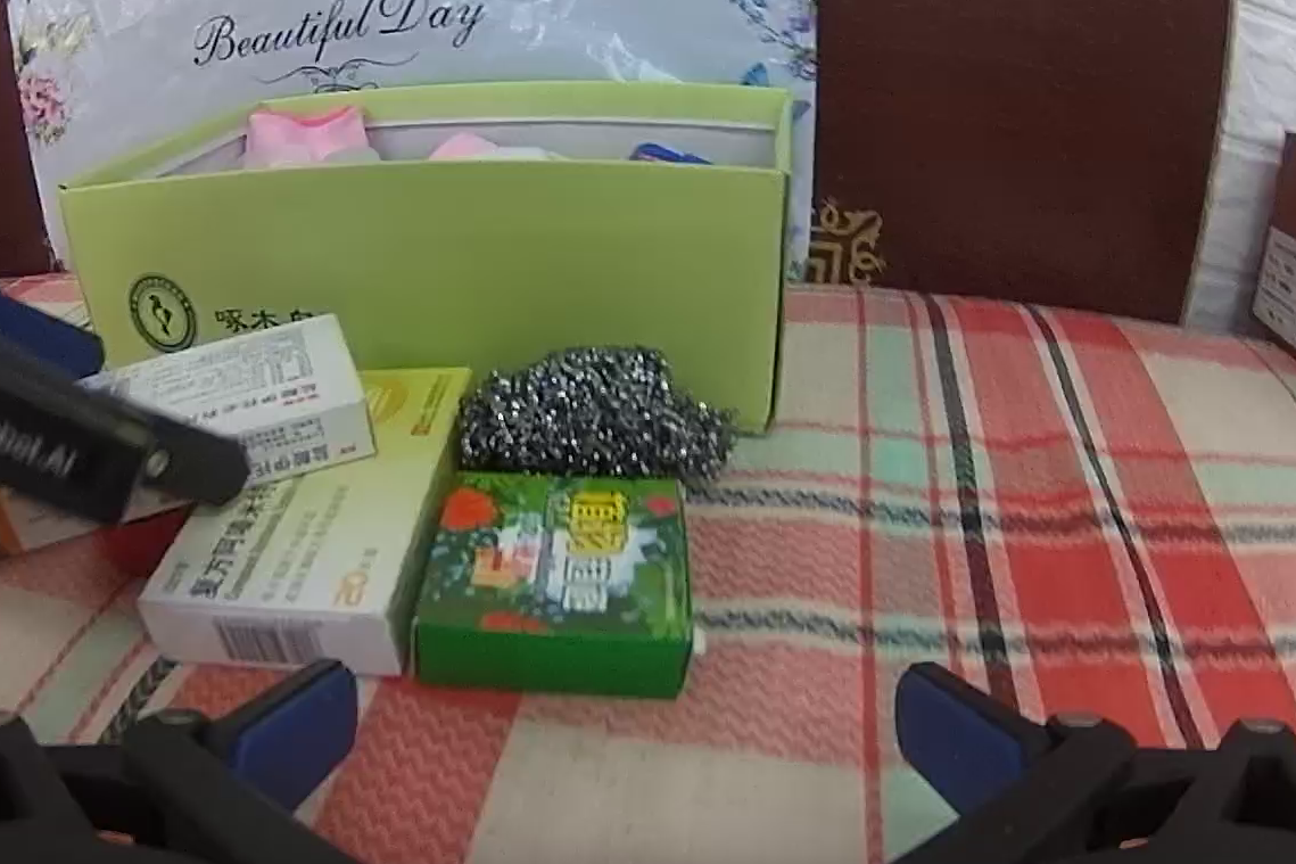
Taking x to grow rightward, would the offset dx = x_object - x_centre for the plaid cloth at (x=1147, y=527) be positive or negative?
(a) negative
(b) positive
b

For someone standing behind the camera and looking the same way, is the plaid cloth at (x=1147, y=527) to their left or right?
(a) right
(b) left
a

